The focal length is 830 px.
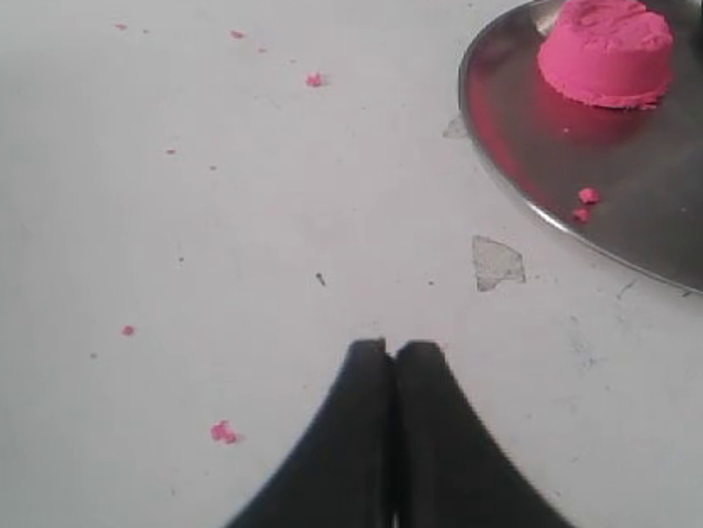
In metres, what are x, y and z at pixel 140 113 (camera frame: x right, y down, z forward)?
(-0.101, -0.072, 0.397)

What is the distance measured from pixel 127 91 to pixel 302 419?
21.0cm

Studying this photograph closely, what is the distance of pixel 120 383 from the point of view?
0.286 meters

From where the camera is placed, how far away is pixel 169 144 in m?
0.381

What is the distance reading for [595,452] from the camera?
27.6 cm

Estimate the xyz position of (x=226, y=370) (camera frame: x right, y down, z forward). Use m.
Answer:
(-0.043, 0.036, 0.292)

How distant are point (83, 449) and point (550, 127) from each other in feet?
0.843

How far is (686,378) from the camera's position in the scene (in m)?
0.299

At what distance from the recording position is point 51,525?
25.1 centimetres

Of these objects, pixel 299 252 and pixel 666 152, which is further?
pixel 666 152

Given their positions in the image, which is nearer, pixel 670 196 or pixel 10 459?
pixel 10 459

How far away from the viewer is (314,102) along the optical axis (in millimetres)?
412

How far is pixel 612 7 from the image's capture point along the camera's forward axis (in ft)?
1.385

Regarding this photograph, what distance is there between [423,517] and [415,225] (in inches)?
10.86

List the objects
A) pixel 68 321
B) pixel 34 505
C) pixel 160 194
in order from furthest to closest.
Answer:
pixel 160 194
pixel 68 321
pixel 34 505

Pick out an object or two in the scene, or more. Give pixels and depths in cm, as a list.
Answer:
- white table (100, 235): 33.6 cm

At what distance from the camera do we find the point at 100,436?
272 mm

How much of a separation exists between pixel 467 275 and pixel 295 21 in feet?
0.712
